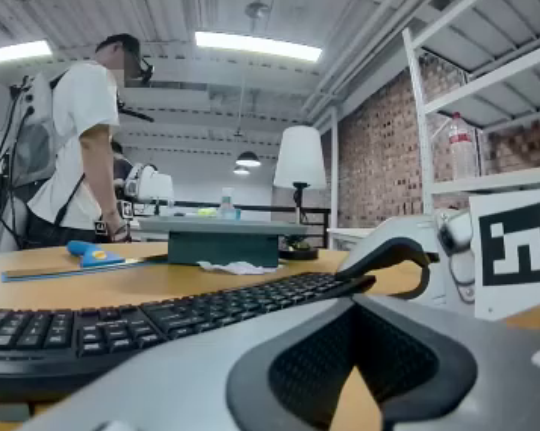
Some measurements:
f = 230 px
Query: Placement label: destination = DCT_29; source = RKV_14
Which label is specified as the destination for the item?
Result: DCT_29
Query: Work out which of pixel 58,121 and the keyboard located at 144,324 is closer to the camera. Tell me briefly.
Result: Looks like the keyboard located at 144,324.
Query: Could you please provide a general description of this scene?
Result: The photo shows a wooden-toned tabletop in an indoor workspace, with a black keyboard, a blue-handled tool and a lamp with a white shade in view. A person in a white shirt and dark headwear stands on the left, while metal shelving stands on the right. Parts of grippers occupy the foreground and the right side.
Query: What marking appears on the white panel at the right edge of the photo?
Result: It bears a black, blocky square pattern resembling a printed fiducial marker.
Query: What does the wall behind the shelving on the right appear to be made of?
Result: The wall appears to be made of brick.
